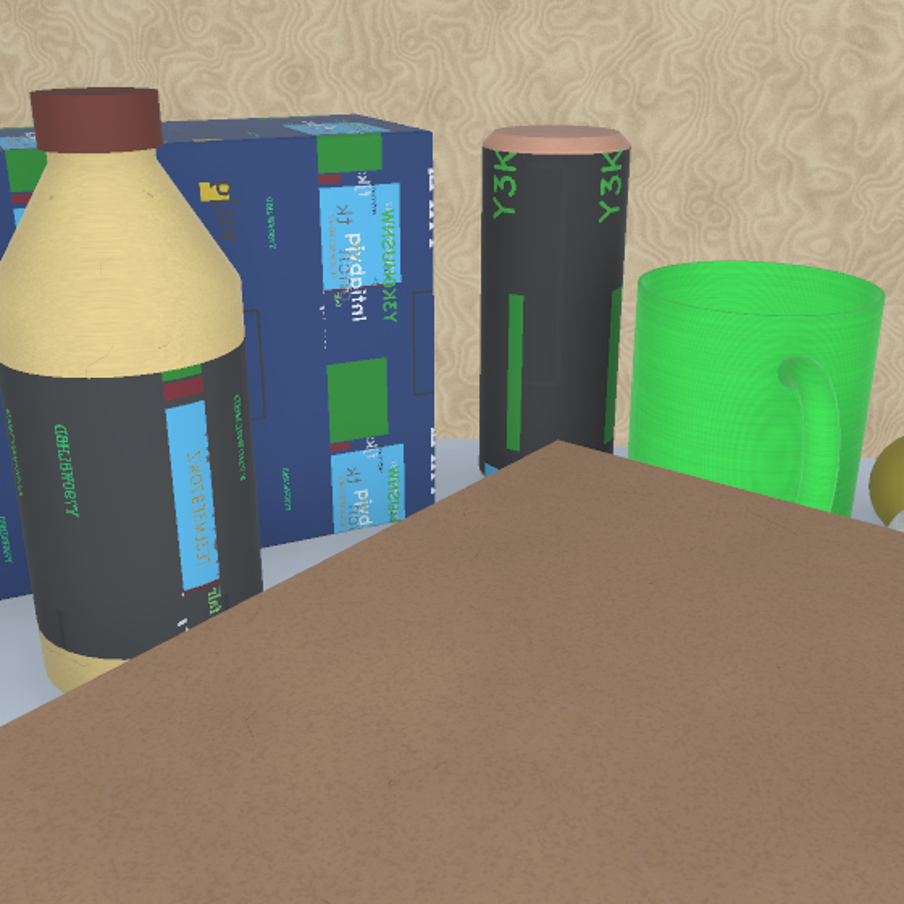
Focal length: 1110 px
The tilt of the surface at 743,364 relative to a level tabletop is 90 degrees.
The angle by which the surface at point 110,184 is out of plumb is 31 degrees.
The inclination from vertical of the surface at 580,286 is 0 degrees.
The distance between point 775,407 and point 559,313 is 8.6 cm.
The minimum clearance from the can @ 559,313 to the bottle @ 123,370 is 11.9 cm.
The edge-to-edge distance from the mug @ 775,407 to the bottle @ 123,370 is 13.5 cm.
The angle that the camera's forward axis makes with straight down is 68 degrees.
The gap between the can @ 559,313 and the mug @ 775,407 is 1.2 cm.
